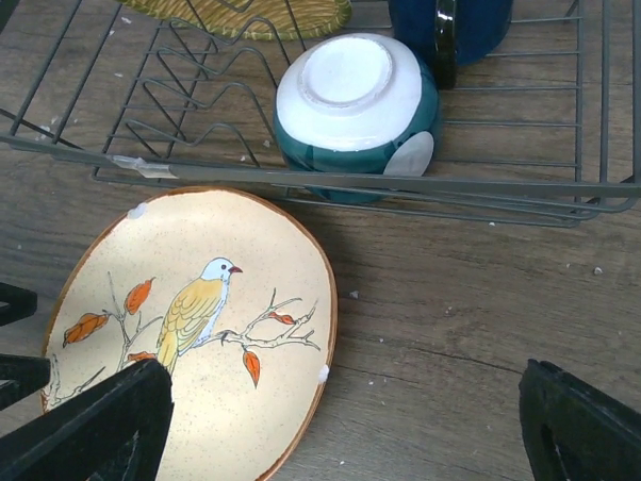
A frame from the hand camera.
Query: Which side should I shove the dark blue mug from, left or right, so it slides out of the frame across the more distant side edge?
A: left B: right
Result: B
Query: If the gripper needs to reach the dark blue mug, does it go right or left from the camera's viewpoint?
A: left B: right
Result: B
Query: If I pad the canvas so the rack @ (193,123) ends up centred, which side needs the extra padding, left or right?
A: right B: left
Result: B
